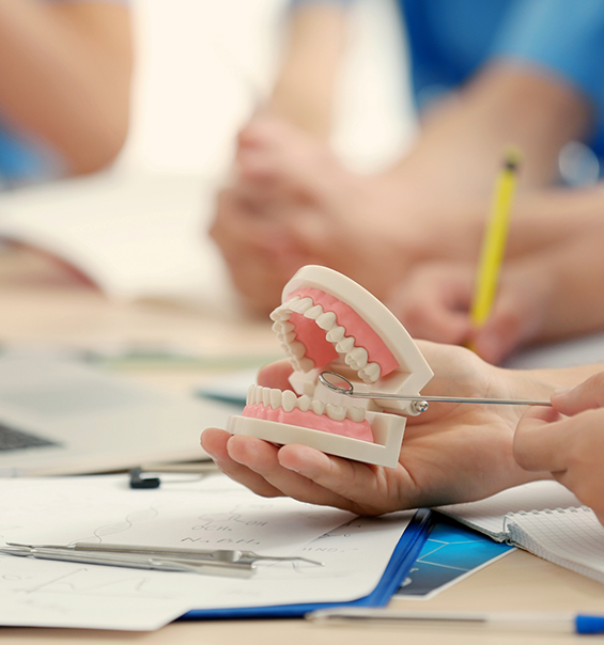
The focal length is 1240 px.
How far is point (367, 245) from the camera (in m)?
1.117
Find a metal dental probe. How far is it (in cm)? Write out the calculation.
Position in the image: (423, 400)
Edges: (319, 379), (550, 405)
Size in the image = sqrt((550 - 319)^2 + (405 - 379)^2) = 232 px
Real size: about 10.4 cm
Depth = focal length * real size / size in the image = 1240 * 10.4 / 232 = 55.6 cm
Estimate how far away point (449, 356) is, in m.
0.586
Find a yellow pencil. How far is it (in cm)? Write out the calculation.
Position in the image: (494, 239)
Edges: (477, 327), (513, 150)
Size in the image = sqrt((513 - 477)^2 + (327 - 150)^2) = 181 px
Real size: about 13.2 cm
Depth = focal length * real size / size in the image = 1240 * 13.2 / 181 = 90.4 cm
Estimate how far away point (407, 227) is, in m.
1.132
